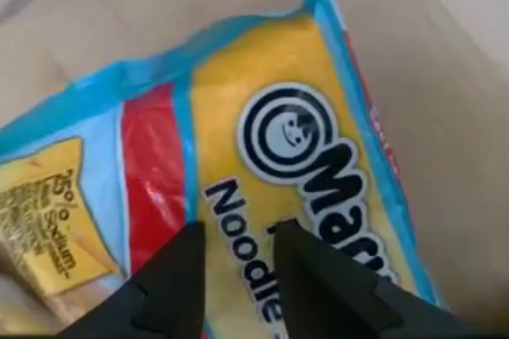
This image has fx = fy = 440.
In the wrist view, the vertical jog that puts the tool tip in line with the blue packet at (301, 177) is 18mm up.
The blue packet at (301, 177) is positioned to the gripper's right.
